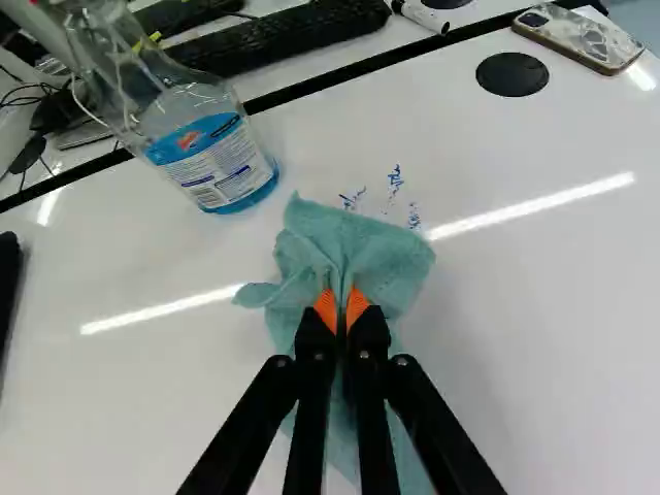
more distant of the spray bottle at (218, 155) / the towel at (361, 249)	The spray bottle
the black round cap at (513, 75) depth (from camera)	32.3 centimetres
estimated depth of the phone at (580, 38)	31.5 centimetres
